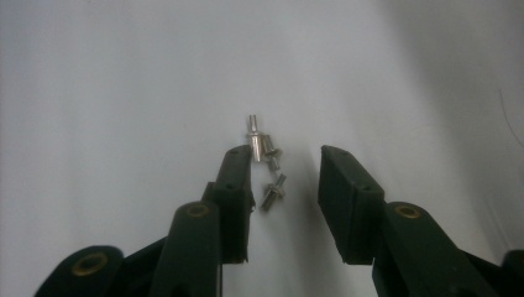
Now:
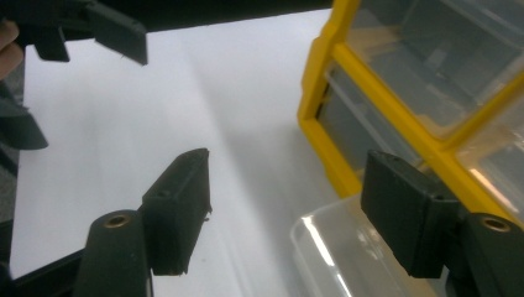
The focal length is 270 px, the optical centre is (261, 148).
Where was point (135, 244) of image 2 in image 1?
on the gripper
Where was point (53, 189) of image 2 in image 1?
[54, 28]
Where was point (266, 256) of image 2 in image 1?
[445, 178]
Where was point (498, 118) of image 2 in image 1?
out of view
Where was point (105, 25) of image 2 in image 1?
moved
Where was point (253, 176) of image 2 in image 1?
[416, 18]
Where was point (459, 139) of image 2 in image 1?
out of view
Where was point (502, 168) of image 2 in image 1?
out of view
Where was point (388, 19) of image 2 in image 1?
out of view
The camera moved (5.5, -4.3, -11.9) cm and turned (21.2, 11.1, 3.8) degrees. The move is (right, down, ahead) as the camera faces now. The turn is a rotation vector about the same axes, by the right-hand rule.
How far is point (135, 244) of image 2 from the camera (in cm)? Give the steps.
In image 1: it moves with the camera, so can't triangulate
Estimated depth ≈ 5.7 cm
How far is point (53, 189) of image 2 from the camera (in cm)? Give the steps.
In image 1: (54, 28)
Lens distortion: small
Corrected for the turn = (54, 28) rotated by (-21.2, -11.1, -3.8) degrees = (-25, 140)
Disparity in x = -25 - 53 = -78 px
Pixels from centre = -25 - 261 = -286 px
Depth = (focal length · move right - pixels from centre · move ahead) / disparity = (270 · 5.5 - (-286) · (-11.9)) / (-78) = (1485 - 3403.4) / (-78) = -1918.4 / (-78) = 24.6 cm
